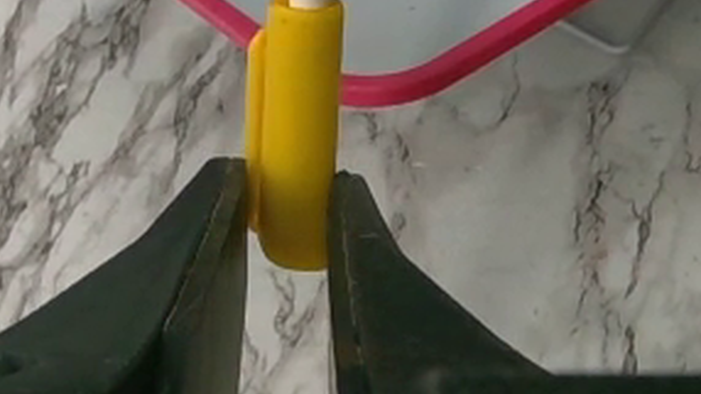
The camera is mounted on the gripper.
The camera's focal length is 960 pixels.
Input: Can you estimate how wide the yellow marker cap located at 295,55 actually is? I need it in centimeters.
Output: 1.4 centimetres.
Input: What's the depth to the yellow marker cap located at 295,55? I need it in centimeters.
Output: 13.4 centimetres.
